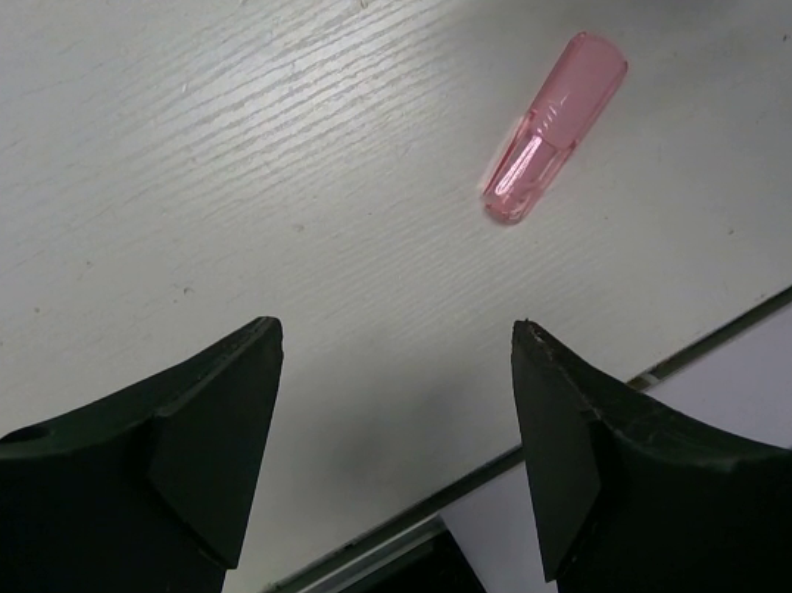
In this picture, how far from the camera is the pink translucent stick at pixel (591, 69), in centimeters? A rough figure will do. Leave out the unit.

24

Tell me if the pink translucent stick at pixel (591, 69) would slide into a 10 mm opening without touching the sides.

no

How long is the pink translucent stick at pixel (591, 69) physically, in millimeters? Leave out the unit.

87

